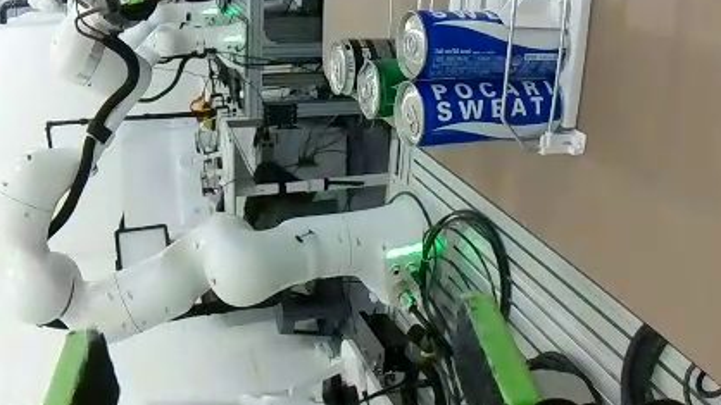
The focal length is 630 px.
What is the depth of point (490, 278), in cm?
90.0
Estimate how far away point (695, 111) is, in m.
0.37
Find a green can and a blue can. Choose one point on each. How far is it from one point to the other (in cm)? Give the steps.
Green can: pixel (382, 76), depth: about 53.3 cm
Blue can: pixel (438, 114), depth: about 46.1 cm
Difference in the image plane: about 5.2 cm
Depth difference = 53.3 - 46.1 = 7.2 cm
Distance = sqrt(difference in the image plane^2 + depth difference^2) = sqrt(5.2^2 + 7.2^2) = 8.9 cm
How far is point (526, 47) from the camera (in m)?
0.47
